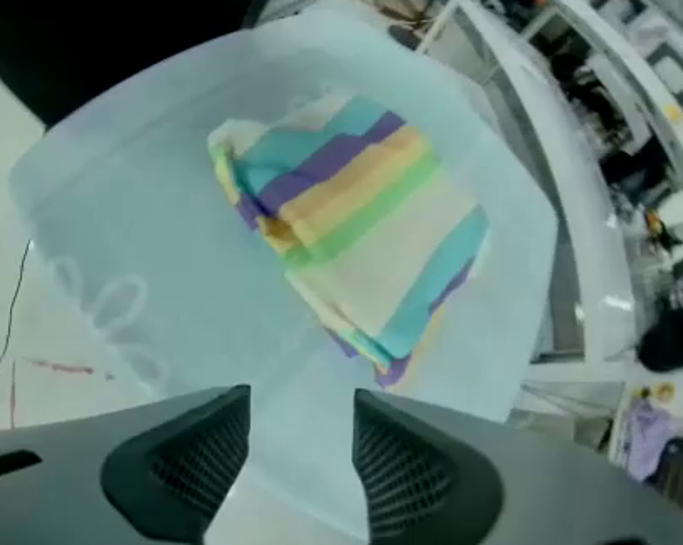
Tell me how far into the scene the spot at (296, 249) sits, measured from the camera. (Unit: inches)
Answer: 6.8
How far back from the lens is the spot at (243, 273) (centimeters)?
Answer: 20.0
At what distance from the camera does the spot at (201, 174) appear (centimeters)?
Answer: 20.4
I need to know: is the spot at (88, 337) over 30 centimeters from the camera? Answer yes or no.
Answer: no
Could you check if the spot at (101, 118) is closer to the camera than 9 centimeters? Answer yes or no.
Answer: no
